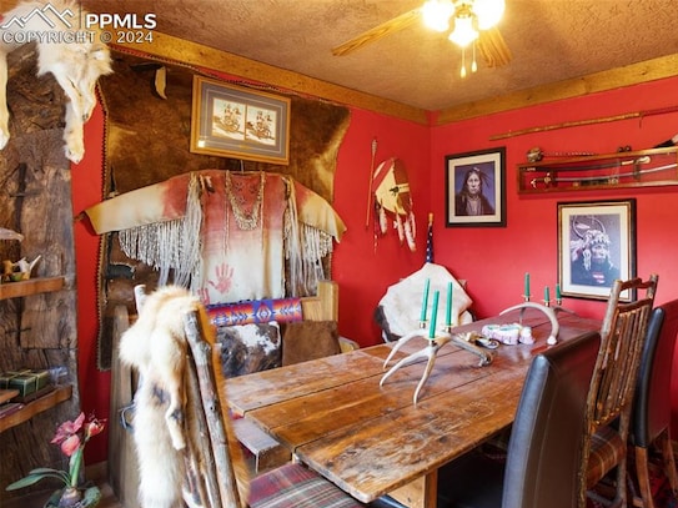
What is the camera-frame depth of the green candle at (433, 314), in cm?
154.9
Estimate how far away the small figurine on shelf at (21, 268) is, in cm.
185.2
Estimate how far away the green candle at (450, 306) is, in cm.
156.5
